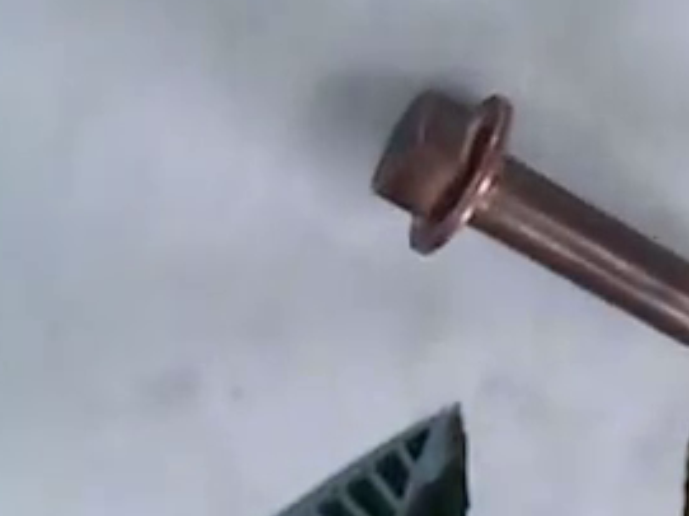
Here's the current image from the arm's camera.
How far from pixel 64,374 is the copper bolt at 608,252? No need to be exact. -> 77 mm
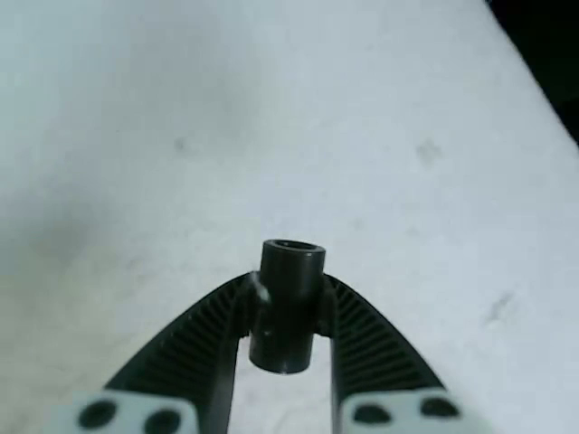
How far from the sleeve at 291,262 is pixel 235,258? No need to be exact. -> 106 mm
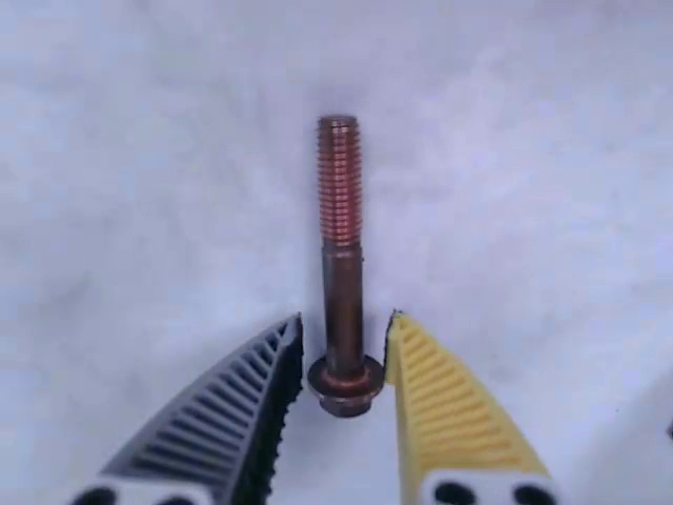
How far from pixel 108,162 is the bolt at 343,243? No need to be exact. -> 58 mm
